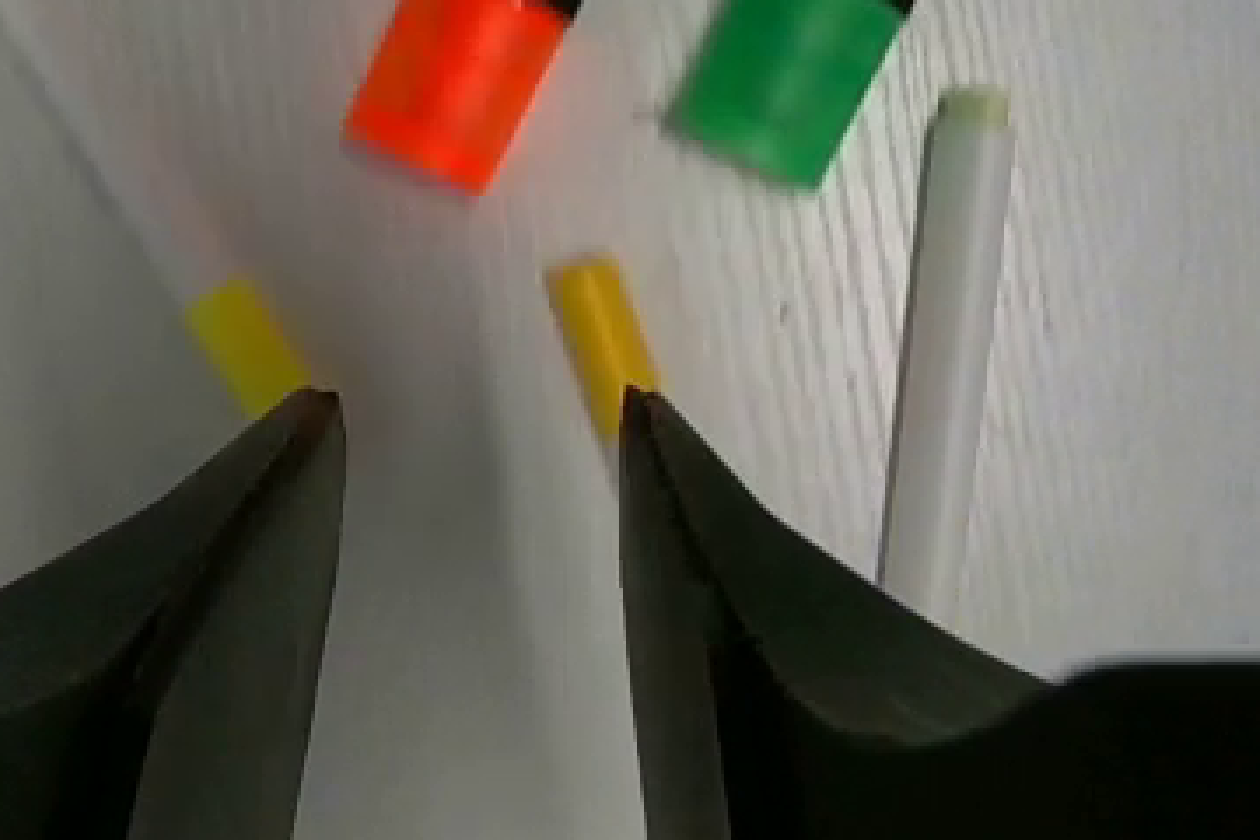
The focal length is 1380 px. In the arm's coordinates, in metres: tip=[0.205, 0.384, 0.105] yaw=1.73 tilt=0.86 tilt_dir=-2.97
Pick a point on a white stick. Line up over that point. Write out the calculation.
White stick: at (946, 330)
Going straight down, the gripper lands at: (510, 353)
Gap right in the picture ≈ 0.074 m
Gap up in the picture ≈ 0.004 m
Picture right, in the arm's axes = (cos(yaw), sin(yaw)) = (cos(1.73), sin(1.73)) = (-0.159, 0.987)
Picture up, in the arm's axes = (-sin(yaw), cos(yaw)) = (-0.987, -0.159)
Move = gap right * picture right + gap up * picture up = 0.074 * (-0.159, 0.987) + 0.004 * (-0.987, -0.159) = (-0.016, 0.072) m
New position = tip + move = (0.205, 0.384) + (-0.016, 0.072) = (0.189, 0.456) m
Distance to move = sqrt((-0.016)^2 + 0.072^2) = 0.074 m
Lined up already (within 0.02 m)? 0.074 >= 0.02, so no
